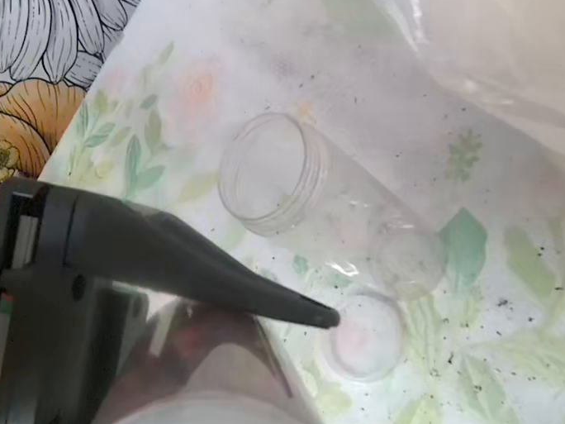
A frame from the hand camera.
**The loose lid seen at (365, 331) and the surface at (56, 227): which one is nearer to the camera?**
The surface at (56, 227).

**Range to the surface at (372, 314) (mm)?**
Approximately 400 mm.

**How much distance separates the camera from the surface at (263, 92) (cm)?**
Approximately 50.9 cm.

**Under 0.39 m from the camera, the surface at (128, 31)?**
No.

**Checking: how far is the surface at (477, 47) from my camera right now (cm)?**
Approximately 15.3 cm.

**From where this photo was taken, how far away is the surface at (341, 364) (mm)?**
Approximately 402 mm.

